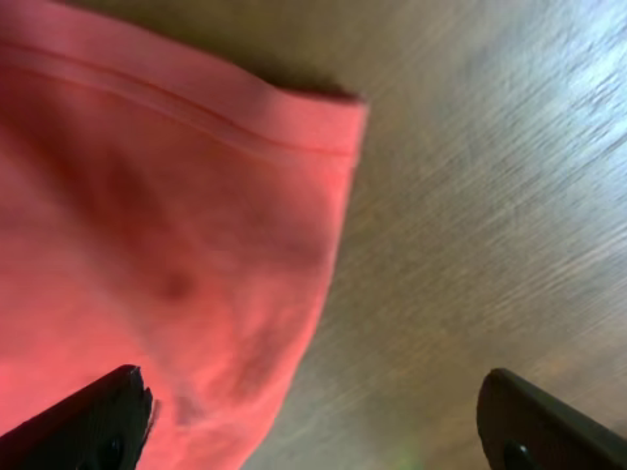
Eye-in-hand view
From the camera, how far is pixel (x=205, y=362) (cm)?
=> 16.7 cm
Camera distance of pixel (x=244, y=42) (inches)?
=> 4.1 in
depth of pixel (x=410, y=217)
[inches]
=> 5.2 in
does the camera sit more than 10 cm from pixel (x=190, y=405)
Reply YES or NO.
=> YES
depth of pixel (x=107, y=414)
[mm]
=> 77 mm
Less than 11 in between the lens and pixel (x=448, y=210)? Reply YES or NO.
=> YES
